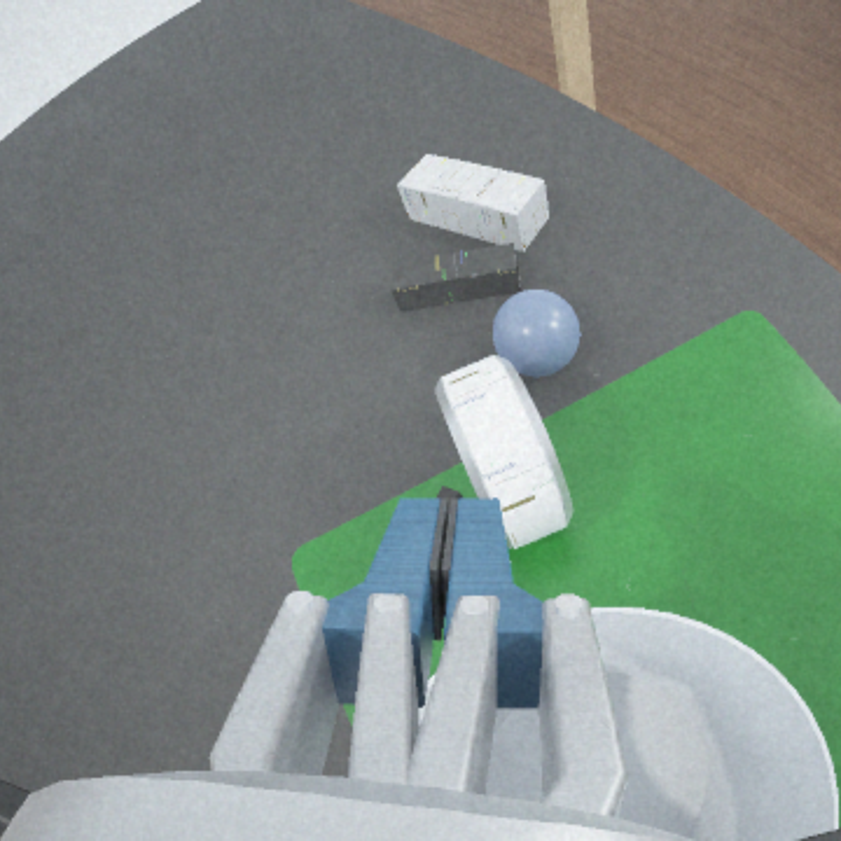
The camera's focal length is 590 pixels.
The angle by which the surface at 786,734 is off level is 89 degrees.
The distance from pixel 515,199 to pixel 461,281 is 6.6 cm.
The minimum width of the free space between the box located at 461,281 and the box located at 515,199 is 1.3 cm.
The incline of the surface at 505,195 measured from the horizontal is 0 degrees.
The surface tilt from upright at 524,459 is 56 degrees.
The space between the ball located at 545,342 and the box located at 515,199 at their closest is 6.3 cm.
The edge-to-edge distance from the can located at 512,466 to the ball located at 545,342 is 1.8 cm.
